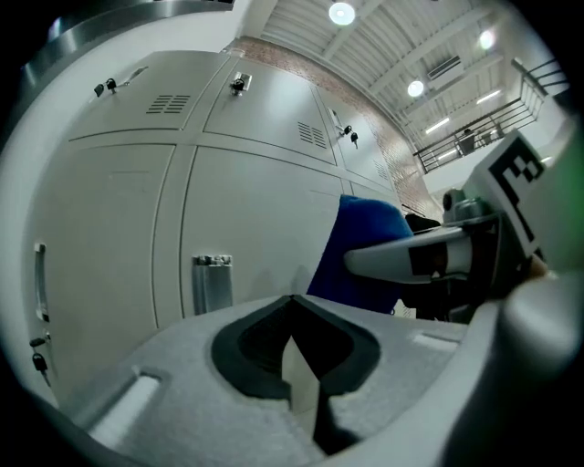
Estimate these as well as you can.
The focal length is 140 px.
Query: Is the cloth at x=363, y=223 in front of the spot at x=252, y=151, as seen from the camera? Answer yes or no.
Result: yes
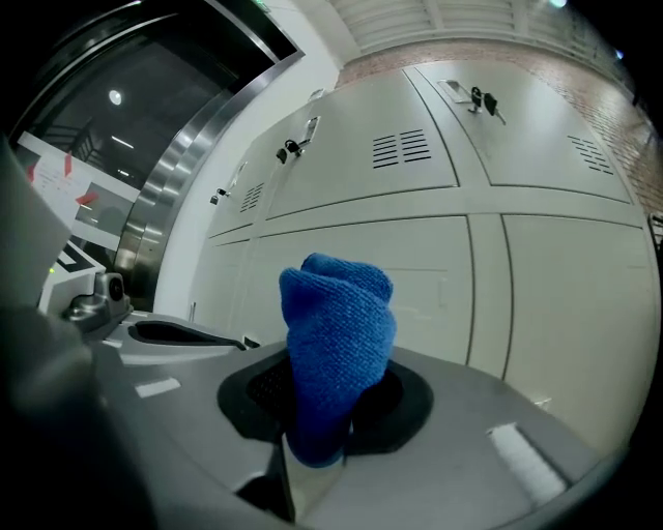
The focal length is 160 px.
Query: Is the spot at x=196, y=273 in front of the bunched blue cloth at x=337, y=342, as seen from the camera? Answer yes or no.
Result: no
